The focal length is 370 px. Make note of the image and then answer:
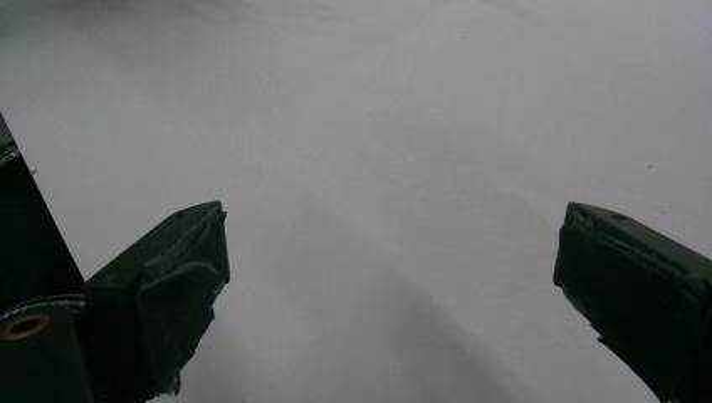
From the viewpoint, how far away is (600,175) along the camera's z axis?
0.180 m

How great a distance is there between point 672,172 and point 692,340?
0.528 ft

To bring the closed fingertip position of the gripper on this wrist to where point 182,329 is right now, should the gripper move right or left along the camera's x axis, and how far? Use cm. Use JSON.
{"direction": "left", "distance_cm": 4.2}

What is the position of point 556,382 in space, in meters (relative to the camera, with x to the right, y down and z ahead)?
(0.075, 0.068, 0.135)

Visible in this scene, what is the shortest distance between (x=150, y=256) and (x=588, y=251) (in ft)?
0.289

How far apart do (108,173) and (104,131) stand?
34mm

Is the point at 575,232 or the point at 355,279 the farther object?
the point at 355,279

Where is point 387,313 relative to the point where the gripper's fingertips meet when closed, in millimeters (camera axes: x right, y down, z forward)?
(4, 40, 40)

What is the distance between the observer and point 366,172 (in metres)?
0.190

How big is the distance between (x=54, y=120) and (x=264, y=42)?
0.460 feet

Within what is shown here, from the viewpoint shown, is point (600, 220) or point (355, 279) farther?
point (355, 279)

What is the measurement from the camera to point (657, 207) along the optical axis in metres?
0.169

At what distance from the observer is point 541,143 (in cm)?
19.2

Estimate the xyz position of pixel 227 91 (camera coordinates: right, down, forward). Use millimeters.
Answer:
(-80, -69, 229)

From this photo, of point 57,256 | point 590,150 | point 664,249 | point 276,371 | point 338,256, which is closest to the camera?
point 664,249

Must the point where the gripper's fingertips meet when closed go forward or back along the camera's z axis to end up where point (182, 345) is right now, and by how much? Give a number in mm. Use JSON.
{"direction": "back", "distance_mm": 43}

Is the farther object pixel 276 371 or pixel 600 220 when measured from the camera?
pixel 276 371

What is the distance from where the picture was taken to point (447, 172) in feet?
0.613

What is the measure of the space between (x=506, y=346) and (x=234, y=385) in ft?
0.354

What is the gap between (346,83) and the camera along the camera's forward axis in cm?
22.6

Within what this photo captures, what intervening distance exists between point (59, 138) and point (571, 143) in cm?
29.3

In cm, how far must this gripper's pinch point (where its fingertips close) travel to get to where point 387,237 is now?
5.9

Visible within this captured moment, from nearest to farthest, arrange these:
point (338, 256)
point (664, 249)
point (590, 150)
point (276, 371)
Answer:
point (664, 249) → point (276, 371) → point (338, 256) → point (590, 150)

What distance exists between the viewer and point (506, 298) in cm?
15.2

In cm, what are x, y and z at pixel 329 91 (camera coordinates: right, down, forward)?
(-1.5, -6.7, 22.3)

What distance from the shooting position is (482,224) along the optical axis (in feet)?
0.559

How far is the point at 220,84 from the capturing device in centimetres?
23.2
